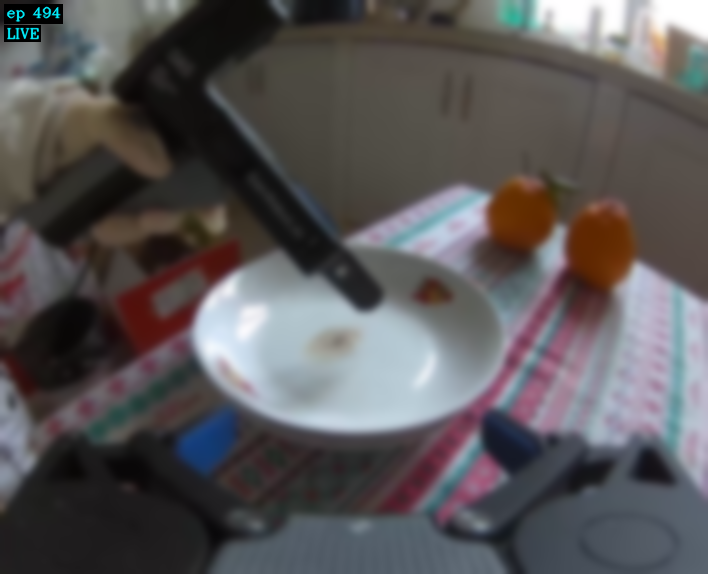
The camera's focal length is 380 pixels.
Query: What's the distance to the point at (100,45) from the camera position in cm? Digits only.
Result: 76.4
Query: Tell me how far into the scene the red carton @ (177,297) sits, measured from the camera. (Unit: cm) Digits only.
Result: 75.6
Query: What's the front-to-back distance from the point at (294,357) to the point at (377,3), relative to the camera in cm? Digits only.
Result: 100.0
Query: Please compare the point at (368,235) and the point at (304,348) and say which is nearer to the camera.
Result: point at (304,348)
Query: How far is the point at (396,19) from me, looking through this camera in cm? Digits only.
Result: 115.6
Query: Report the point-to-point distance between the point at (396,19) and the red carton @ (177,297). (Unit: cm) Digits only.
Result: 120.2
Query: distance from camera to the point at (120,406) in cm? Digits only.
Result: 21.2
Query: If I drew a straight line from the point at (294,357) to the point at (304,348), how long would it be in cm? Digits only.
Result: 0.9
